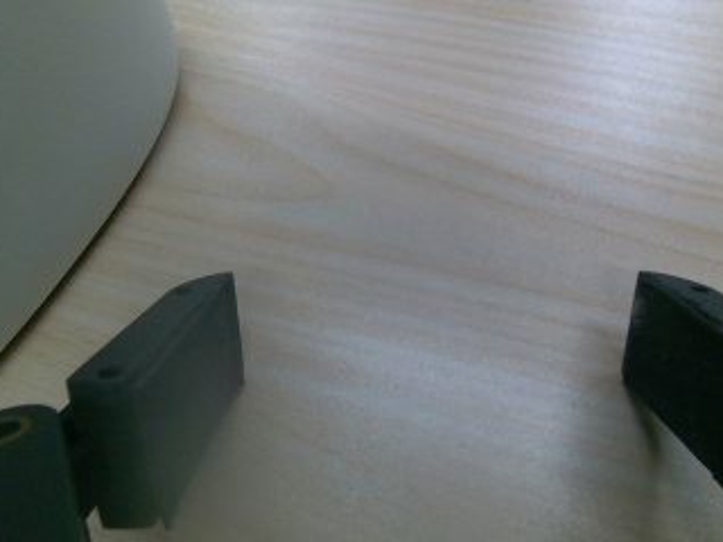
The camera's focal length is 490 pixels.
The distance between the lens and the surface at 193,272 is 13 centimetres.
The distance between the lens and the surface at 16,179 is 10 centimetres.
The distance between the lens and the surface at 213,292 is 9 centimetres.
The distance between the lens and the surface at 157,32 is 13 centimetres.
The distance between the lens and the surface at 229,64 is 16 centimetres.
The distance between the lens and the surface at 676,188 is 13 centimetres.
